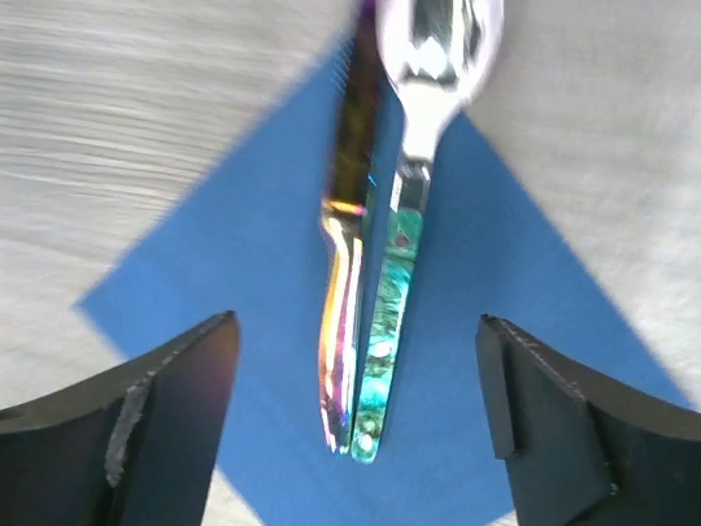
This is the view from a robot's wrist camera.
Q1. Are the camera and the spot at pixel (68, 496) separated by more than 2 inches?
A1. yep

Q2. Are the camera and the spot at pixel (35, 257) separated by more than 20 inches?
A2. nope

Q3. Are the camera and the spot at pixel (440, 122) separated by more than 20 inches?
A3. nope

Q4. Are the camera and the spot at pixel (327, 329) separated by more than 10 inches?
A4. nope

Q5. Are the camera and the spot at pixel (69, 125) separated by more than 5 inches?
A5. yep

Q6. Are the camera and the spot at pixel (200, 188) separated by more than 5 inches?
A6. yep

